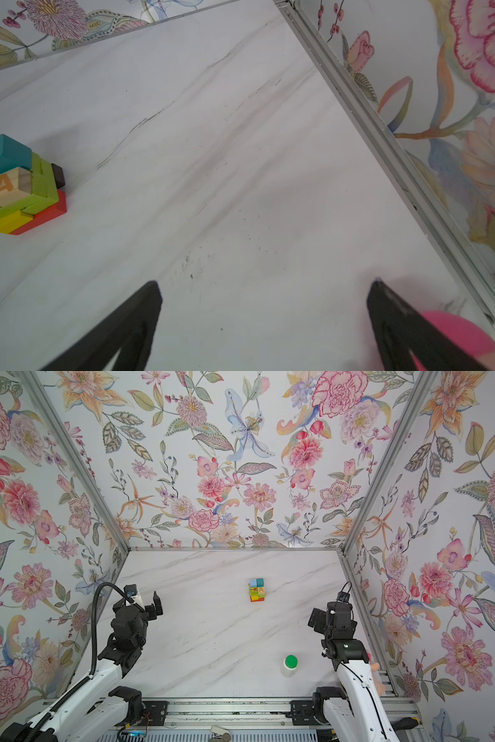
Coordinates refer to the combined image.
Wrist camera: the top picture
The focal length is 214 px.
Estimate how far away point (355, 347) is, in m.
0.206
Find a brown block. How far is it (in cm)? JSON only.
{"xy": [58, 175], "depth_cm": 28.5}
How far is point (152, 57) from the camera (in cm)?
38.3
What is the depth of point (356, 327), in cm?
21.2
